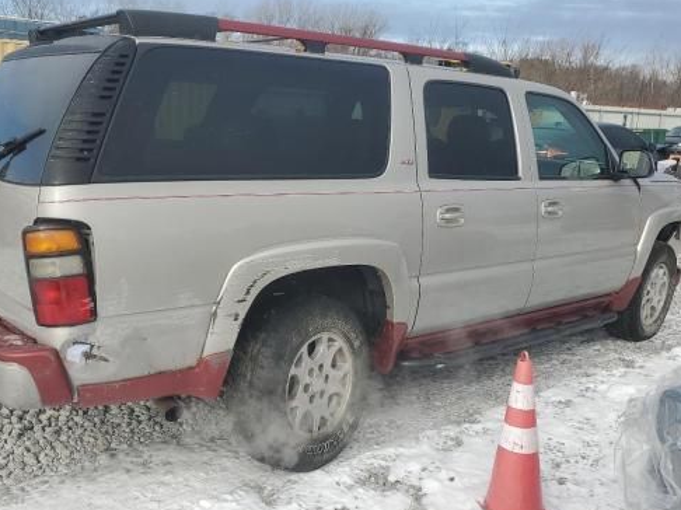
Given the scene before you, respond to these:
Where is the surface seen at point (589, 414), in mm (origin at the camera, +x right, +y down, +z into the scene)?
(1451, 928, 4335)

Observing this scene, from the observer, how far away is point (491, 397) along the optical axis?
4.51 metres

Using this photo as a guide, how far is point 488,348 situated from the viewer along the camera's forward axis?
4193 mm

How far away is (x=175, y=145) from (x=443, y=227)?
1533 millimetres

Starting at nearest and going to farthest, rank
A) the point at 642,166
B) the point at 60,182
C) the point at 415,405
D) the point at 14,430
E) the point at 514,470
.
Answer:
the point at 60,182 < the point at 514,470 < the point at 14,430 < the point at 415,405 < the point at 642,166

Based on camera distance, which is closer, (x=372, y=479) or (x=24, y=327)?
(x=24, y=327)

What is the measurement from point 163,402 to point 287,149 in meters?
1.27

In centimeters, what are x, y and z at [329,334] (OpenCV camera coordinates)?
(-5, 37, 336)

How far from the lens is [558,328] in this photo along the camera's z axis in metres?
4.72

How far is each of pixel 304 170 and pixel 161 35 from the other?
826 millimetres

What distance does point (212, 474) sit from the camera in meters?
3.36

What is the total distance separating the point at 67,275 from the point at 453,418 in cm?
242

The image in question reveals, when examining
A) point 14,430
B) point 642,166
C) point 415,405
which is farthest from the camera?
point 642,166

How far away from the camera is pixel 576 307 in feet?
16.4

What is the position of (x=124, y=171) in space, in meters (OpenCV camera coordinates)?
(-0.80, -0.31, 2.64)

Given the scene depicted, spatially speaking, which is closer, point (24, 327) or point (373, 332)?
point (24, 327)

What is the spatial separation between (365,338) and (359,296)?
9.5 inches

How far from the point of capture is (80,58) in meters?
2.84

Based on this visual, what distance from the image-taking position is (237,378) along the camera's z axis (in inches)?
125

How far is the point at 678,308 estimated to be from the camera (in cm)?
710

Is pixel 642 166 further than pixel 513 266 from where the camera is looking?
Yes

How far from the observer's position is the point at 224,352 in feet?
9.77

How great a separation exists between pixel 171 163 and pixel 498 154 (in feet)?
6.90
